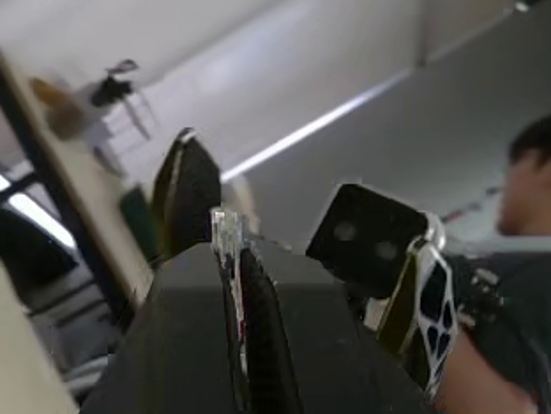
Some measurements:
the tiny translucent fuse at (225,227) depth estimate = 10.2cm
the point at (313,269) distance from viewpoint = 8.6cm
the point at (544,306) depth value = 99.2cm
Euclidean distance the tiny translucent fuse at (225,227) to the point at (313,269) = 2.0cm
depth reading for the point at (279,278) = 8.1cm
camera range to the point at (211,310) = 7.3cm
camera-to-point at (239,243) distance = 9.8cm
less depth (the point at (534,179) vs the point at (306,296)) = the point at (306,296)
